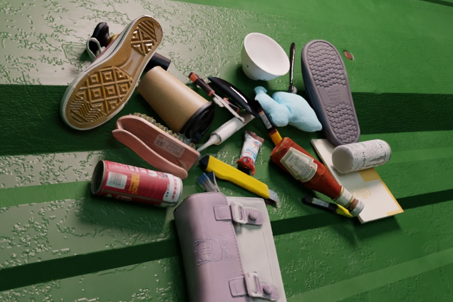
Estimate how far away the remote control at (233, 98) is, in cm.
114.4
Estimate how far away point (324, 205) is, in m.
1.129
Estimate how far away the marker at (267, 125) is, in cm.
116.0
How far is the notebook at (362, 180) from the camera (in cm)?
123.4
